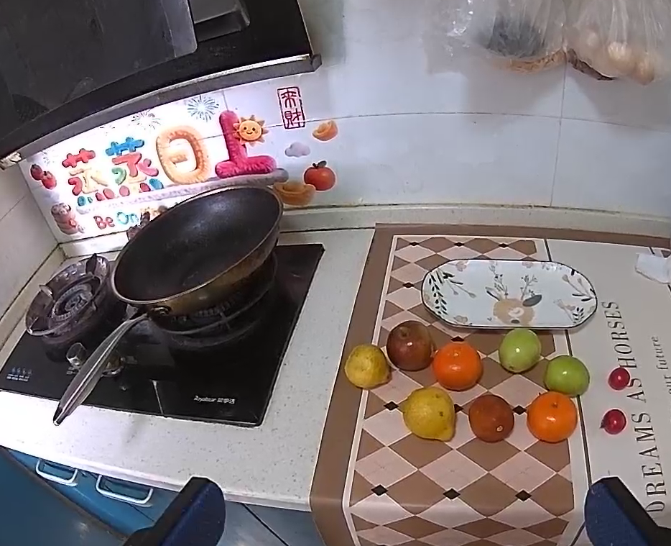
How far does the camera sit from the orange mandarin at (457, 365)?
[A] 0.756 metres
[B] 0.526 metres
[B] 0.526 metres
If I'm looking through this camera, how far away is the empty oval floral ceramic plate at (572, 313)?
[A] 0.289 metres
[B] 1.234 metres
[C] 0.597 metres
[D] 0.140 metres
[C] 0.597 metres
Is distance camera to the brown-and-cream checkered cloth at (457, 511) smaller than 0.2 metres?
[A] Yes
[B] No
[B] No
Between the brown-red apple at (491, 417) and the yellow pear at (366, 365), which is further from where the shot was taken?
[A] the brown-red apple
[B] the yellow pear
[B] the yellow pear
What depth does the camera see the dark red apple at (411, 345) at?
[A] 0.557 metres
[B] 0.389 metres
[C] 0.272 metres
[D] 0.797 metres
[A] 0.557 metres
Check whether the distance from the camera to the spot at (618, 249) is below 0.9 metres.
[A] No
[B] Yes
[B] Yes
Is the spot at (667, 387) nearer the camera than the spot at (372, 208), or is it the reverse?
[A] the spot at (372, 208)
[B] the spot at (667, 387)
[B] the spot at (667, 387)
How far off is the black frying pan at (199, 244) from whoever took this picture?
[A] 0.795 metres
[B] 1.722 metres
[A] 0.795 metres
